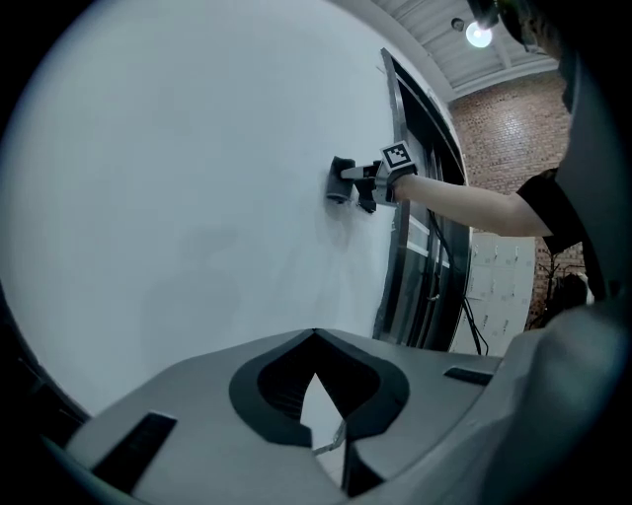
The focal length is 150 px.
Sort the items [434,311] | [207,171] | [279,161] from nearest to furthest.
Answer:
1. [207,171]
2. [279,161]
3. [434,311]

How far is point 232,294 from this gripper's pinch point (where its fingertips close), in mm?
251

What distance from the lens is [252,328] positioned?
0.969 feet

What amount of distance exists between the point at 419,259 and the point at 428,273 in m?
0.19

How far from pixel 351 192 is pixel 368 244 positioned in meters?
0.17

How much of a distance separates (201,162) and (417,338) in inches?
66.41

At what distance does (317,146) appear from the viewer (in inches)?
14.60

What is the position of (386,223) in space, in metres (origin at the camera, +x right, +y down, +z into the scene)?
(0.254, -0.094, 0.503)

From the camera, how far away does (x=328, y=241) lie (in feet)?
1.27

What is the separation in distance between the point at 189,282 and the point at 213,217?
0.457ft

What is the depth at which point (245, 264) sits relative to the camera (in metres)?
0.29

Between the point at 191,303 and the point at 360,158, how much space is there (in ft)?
2.03

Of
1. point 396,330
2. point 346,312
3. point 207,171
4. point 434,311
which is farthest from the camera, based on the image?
point 434,311

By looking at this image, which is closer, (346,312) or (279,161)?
(279,161)

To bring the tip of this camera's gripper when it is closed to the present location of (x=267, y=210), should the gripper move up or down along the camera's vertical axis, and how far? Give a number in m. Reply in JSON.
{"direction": "up", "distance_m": 0.139}

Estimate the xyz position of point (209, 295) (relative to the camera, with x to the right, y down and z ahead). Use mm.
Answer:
(-214, 93, 257)

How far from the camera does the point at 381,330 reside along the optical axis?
46.7 cm

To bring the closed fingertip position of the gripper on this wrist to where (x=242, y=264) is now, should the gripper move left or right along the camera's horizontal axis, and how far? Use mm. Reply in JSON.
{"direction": "left", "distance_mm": 160}

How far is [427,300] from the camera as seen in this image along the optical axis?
40.73 inches

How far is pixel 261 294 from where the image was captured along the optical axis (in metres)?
0.31

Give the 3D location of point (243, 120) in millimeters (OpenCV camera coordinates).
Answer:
(-176, -314, 274)

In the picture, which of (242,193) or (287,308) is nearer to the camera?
(242,193)

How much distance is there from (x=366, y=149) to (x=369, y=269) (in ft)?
1.40

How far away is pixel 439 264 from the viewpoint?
1137 millimetres

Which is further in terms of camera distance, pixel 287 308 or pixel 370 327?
pixel 370 327

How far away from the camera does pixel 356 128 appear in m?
0.45

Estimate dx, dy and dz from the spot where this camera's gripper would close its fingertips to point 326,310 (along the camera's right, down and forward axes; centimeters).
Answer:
(2.0, 11.2, 27.6)
